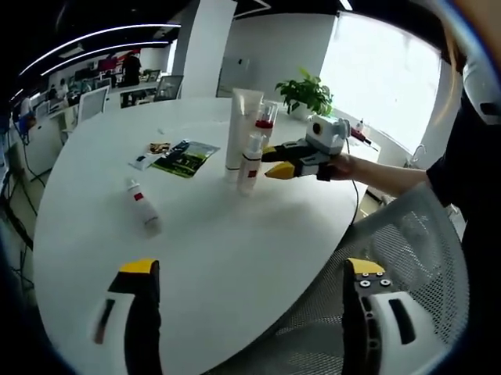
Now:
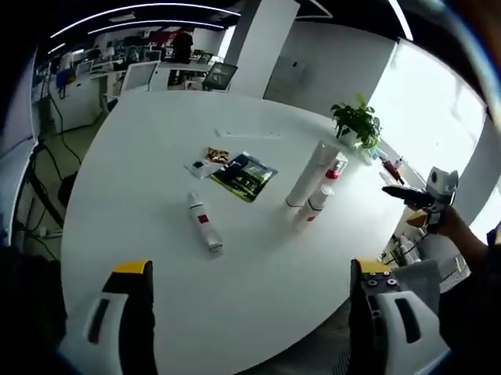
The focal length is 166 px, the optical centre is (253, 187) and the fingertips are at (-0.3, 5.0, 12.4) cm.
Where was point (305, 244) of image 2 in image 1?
[253, 203]
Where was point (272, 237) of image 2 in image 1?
[215, 203]
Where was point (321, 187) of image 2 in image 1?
[250, 134]
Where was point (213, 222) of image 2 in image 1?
[150, 201]
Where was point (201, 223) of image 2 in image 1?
[137, 202]
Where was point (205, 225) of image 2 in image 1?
[140, 202]
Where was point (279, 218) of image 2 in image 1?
[221, 185]
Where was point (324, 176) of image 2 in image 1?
[253, 125]
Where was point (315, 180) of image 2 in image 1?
[242, 131]
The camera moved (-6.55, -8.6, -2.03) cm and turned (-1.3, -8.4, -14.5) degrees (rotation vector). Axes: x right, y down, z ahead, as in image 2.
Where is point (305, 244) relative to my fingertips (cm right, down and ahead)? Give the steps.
Same point in image 1: (253, 203)
Lens distortion: too large to triangulate
Depth by eye ~ 32.3 cm
Right of the camera ~ 11.0 cm
Down from the camera ~ 12.0 cm
From the fingertips = (right, down, depth) - fingertips = (11.0, 12.0, 32.3) - (-0.3, 5.0, 12.4) = (11.3, 7.0, 19.9) cm
Between the fingers? no
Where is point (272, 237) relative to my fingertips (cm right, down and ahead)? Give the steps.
Same point in image 1: (215, 203)
Lens distortion: small
Without the rotation = (215, 203) rotated by (1.3, 8.4, 14.5) degrees = (238, 192)
Parallax in y = 192 - 237 = -45 px
Pixels from centre = 192 - 187 = 5 px
Depth = (focal length * move down - pixels from centre * move ahead) / parallax = (166 * (-8.6) - 5 * (-2.03)) / (-45) = (-1427.6 - (-10.15)) / (-45) = -1417.45 / (-45) = 31.5 cm
Right of the camera ~ 3.8 cm
Down from the camera ~ 9.8 cm
From the fingertips = (right, down, depth) - fingertips = (3.8, 9.8, 31.5) - (-0.3, 5.0, 12.4) = (4.1, 4.8, 19.1) cm
Between the fingers? no
